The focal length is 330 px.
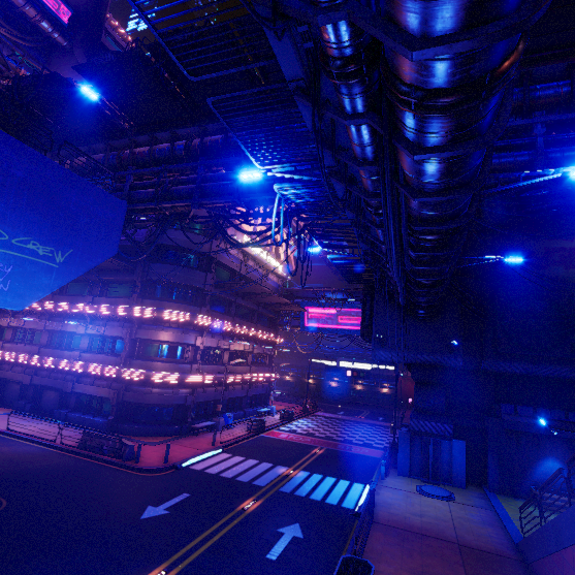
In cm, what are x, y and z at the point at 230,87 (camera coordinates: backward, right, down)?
(-1611, -269, -957)

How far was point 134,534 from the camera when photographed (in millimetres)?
12114

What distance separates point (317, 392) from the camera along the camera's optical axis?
208ft

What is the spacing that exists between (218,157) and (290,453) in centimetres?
2072

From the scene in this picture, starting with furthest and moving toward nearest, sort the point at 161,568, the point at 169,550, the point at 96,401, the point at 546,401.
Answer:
the point at 96,401 > the point at 546,401 > the point at 169,550 > the point at 161,568

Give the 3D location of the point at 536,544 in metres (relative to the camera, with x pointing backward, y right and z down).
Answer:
(-10.96, 8.61, 8.89)

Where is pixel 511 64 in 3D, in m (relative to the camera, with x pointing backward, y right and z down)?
(-4.23, 2.90, -2.88)

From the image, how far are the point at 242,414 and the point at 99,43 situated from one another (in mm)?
52900

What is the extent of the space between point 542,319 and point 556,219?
29.1 ft

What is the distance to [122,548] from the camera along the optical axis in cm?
1119

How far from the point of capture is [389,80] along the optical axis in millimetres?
4800

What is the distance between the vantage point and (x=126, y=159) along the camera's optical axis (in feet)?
66.8

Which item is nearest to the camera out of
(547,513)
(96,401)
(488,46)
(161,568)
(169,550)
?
(488,46)

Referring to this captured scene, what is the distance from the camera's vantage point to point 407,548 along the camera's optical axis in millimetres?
12328

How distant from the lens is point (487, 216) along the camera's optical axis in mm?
24437

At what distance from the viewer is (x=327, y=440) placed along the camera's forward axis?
29.7 metres

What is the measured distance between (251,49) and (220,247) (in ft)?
60.0

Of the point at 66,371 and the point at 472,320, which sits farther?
the point at 66,371

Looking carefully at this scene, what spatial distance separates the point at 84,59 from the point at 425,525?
57.3 m

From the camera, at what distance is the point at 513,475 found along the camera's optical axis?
18936 millimetres

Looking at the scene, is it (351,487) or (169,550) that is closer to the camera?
(169,550)

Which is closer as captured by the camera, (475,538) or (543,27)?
(543,27)

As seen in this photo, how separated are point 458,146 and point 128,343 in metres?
26.3
